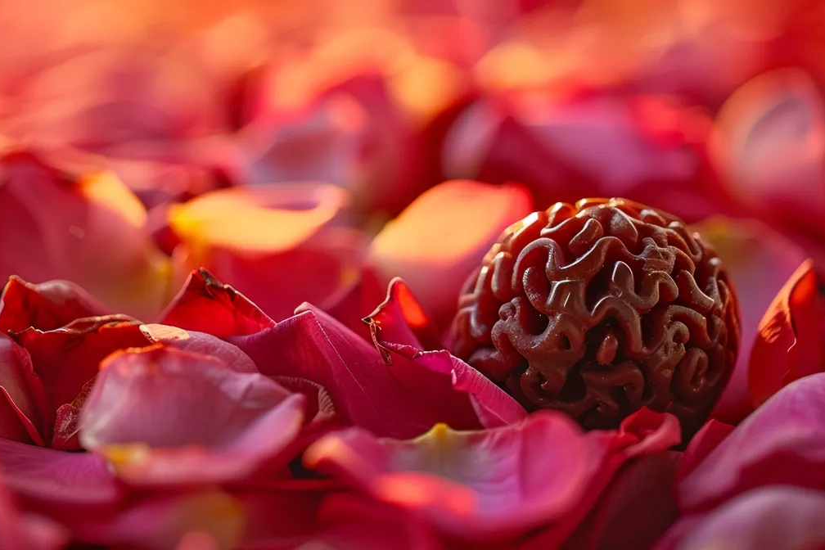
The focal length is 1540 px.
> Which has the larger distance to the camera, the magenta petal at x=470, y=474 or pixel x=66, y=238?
Pixel x=66, y=238
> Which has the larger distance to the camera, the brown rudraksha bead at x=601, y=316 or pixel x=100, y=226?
Pixel x=100, y=226
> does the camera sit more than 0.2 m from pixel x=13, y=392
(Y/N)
N
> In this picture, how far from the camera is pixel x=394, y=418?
Approx. 13.7 cm
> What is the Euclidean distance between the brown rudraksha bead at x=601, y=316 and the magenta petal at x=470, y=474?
Approx. 2.1 cm
